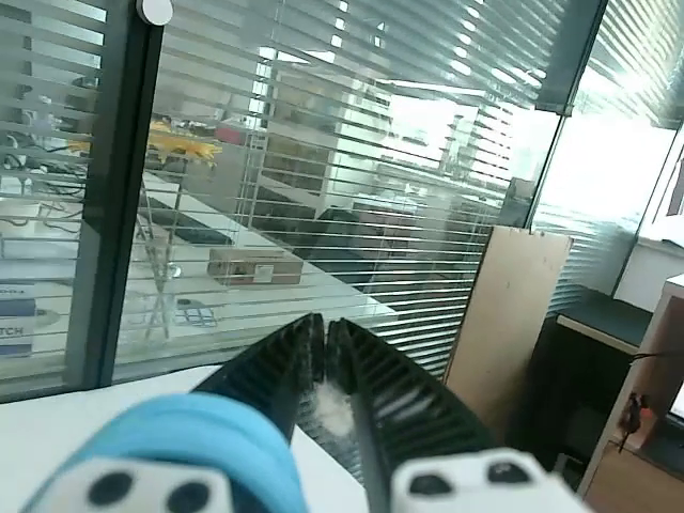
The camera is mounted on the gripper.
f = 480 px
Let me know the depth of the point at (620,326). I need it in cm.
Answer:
148.2 cm.
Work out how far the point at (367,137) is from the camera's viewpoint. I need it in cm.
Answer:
73.9 cm.
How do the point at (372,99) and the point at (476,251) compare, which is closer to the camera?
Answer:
The point at (372,99).
